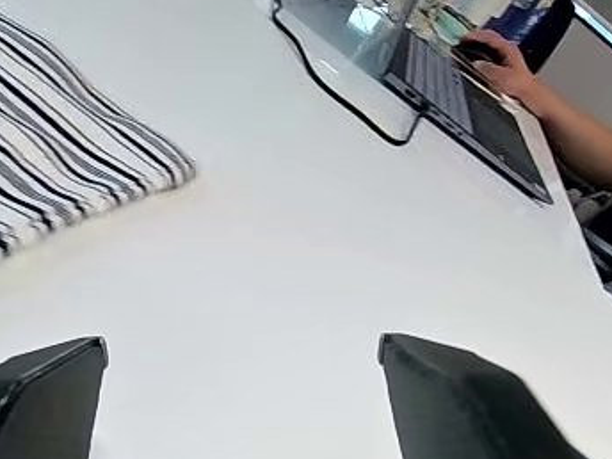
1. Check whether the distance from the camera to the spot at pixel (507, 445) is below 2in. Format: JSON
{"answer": false}
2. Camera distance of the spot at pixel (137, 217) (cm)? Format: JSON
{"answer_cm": 23.1}
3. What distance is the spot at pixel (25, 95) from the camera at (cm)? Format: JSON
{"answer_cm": 24.3}
